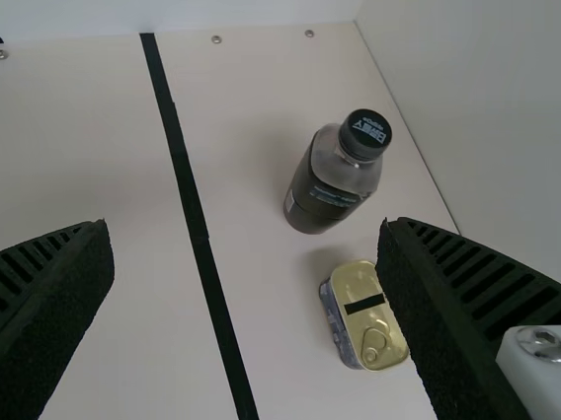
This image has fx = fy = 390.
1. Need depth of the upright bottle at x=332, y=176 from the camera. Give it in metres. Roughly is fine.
It's about 0.33 m away.
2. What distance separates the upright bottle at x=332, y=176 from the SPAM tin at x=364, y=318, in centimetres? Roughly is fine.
They're about 14 cm apart.
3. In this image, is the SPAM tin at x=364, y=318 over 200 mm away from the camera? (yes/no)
Yes
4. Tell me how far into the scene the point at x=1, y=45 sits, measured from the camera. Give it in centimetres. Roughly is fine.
The camera is 44 cm from the point at x=1, y=45.
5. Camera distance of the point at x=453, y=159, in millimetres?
Close to 478 mm.
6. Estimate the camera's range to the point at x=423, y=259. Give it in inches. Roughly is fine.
Roughly 4 in.
